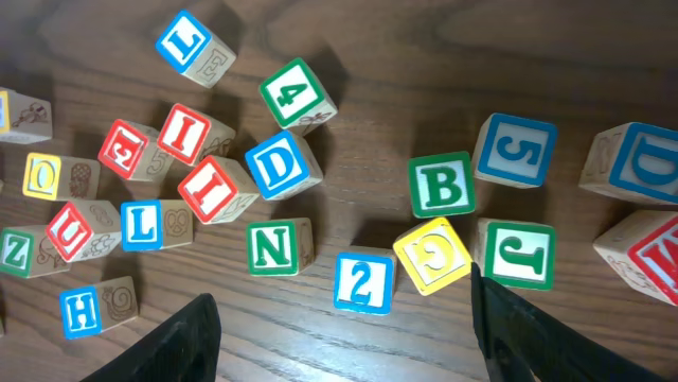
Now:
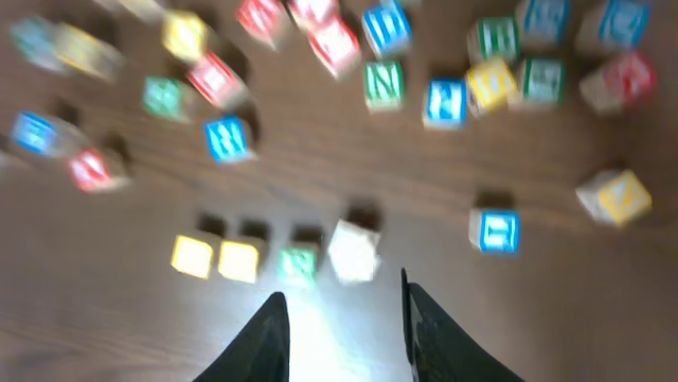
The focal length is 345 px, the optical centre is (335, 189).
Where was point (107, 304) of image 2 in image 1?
out of view
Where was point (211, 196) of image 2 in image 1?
[88, 367]
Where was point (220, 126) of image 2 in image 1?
[77, 299]
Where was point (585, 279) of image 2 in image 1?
out of view
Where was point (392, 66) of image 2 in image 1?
[282, 224]
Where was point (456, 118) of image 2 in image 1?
[376, 308]
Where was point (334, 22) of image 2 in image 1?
[206, 163]
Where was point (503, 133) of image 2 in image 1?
[470, 313]
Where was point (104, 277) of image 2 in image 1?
out of view
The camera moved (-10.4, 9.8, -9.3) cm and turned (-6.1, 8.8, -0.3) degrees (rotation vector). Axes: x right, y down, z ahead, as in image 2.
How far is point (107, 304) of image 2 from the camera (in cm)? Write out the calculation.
Same point in image 1: out of view, so can't triangulate
Estimated depth ≈ 34.4 cm
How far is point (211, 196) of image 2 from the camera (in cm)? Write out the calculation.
Same point in image 1: (88, 367)
Lens distortion: small
Without the rotation = (88, 367) rotated by (6.1, -8.8, 0.3) degrees = (13, 341)
Disparity in x = 13 - 211 = -198 px
Pixels from centre = 13 - 335 = -322 px
Depth = (focal length * move right - pixels from centre * move ahead) / disparity = (345 * (-10.4) - (-322) * (-9.3)) / (-198) = (-3588 - 2994.6) / (-198) = -6582.6 / (-198) = 33.2 cm
